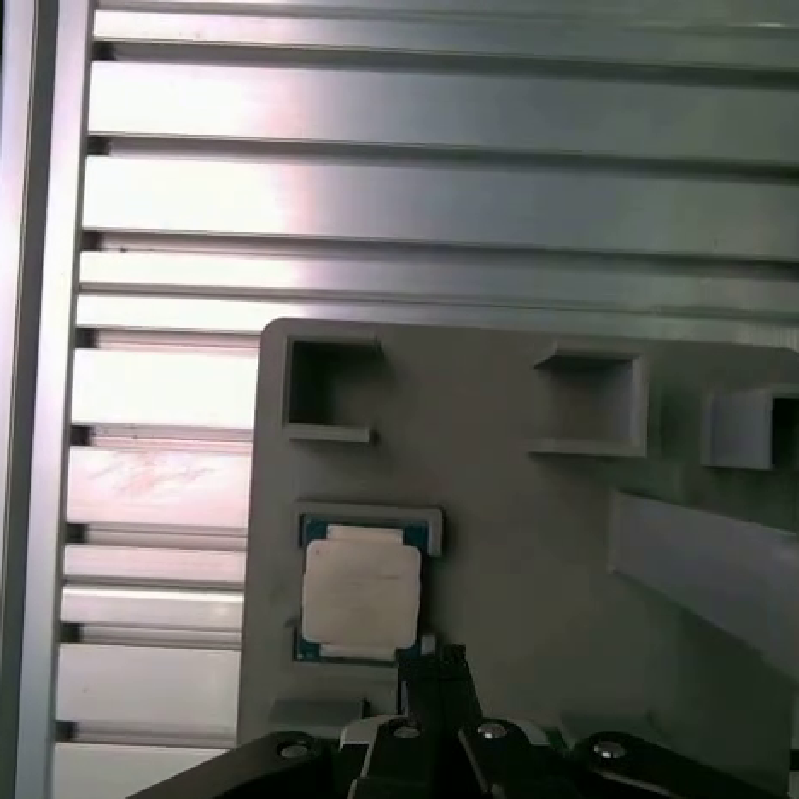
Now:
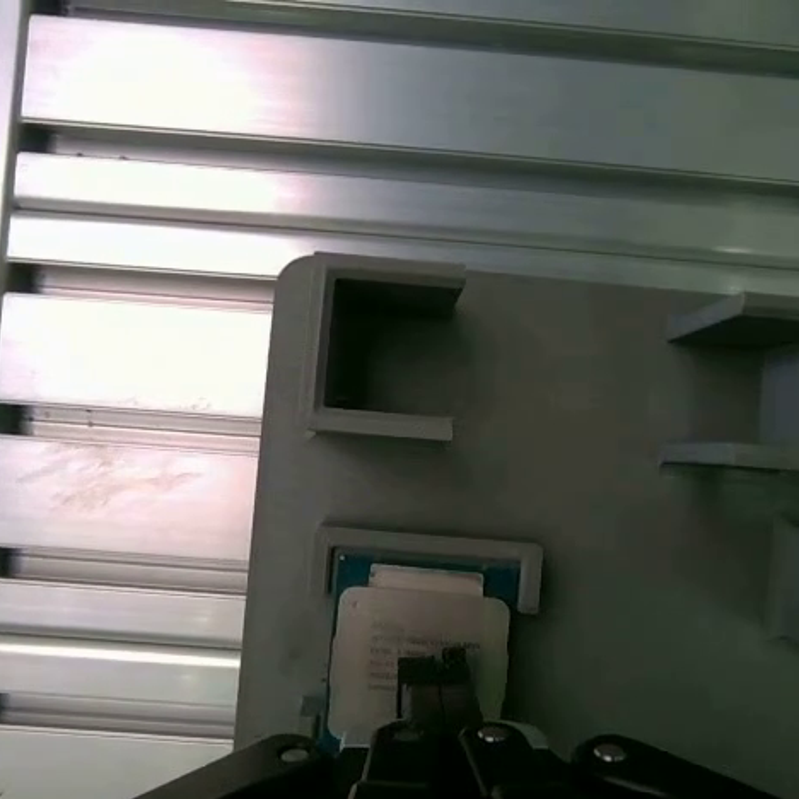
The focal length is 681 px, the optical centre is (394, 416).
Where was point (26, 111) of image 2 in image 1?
[85, 223]
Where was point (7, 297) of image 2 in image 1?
[77, 352]
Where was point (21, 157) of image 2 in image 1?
[83, 254]
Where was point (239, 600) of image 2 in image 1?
[241, 555]
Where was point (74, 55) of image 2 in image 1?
[116, 182]
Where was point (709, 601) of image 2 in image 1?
[565, 547]
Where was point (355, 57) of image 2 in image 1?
[310, 175]
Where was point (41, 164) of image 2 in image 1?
[97, 258]
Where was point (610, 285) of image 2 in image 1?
[490, 330]
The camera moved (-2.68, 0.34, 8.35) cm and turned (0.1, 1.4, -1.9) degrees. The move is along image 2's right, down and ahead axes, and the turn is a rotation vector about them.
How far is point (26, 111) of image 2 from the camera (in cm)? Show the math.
Match in image 1: (85, 223)
Lens distortion: small
Without the rotation = (85, 223) rotated by (-0.1, -1.4, 1.9) degrees = (72, 212)
Shift in y = 212 - 111 = 101 px
Pixels from centre = 212 - 416 = -204 px
Depth = (focal length × move down - pixels from centre × move ahead) / shift = (681 × 0.34 - (-204) × 8.35) / 101 = (231.54 - (-1703.4)) / 101 = 1934.94 / 101 = 19.2 cm
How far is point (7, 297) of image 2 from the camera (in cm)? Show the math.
Match in image 1: (77, 352)
Lens distortion: small
Without the rotation = (77, 352) rotated by (-0.1, -1.4, 1.9) degrees = (59, 342)
Shift in x = 59 - 7 = 52 px
Pixels from centre = 59 - 394 = -335 px
Depth = (focal length × move right - pixels from centre × move ahead) / shift = (681 × (-2.68) - (-335) × 8.35) / 52 = (-1825.08 - (-2797.25)) / 52 = 972.17 / 52 = 18.7 cm
